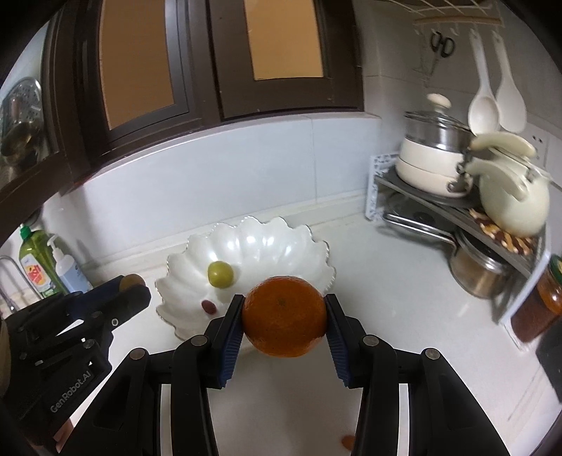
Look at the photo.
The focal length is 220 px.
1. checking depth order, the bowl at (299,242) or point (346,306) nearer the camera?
Point (346,306).
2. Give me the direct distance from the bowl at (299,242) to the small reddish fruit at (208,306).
Approx. 19.3 centimeters.
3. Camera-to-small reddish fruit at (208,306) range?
Approx. 32.2 centimeters.
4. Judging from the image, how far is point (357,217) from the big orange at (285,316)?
Approx. 48.2 centimeters.
